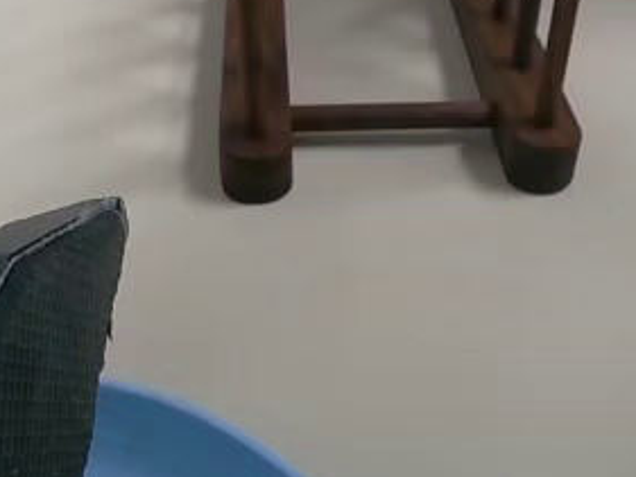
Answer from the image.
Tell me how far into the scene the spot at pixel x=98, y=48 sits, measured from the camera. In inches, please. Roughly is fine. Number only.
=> 14
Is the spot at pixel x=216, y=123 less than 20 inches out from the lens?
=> yep
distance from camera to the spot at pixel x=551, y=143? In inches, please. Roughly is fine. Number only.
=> 11
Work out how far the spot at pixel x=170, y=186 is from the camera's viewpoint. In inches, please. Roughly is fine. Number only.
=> 11
